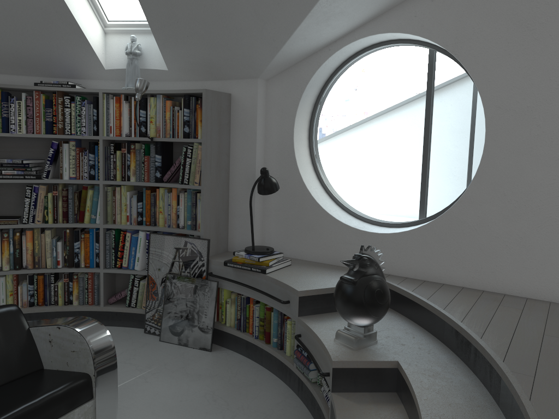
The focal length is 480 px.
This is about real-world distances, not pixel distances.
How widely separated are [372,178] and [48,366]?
22.1m

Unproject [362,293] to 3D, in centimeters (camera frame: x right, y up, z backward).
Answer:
(45, -53, -261)

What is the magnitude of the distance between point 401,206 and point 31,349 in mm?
22006

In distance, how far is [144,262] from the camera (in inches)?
167

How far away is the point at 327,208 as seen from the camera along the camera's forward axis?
3.91m

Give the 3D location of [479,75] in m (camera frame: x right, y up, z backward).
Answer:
(1.32, 0.79, -3.19)

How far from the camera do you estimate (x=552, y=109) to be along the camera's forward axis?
2.99 m

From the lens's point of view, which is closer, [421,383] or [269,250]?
[421,383]

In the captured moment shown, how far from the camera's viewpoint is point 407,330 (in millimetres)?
2971

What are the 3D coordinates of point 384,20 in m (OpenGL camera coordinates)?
(0.76, 1.27, -3.51)

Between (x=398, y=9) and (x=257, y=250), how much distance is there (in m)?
2.03

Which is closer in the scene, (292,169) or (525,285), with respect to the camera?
(525,285)

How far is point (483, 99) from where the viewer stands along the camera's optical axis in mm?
3188

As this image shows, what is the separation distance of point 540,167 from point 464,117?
37839 mm

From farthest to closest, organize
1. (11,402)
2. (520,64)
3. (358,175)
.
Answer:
1. (358,175)
2. (520,64)
3. (11,402)

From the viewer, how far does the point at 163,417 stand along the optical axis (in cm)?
287

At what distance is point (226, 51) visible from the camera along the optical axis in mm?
3771

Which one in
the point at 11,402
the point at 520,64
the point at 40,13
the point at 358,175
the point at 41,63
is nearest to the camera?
the point at 11,402

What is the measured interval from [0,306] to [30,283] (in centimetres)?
165

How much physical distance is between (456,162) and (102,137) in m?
37.8

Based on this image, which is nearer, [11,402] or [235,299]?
[11,402]

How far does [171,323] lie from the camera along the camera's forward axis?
3941 mm

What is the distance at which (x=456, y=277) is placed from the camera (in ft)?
11.0
